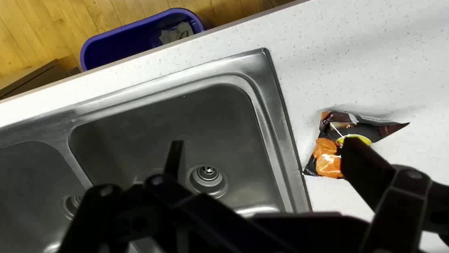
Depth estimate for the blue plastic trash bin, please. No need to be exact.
835 mm

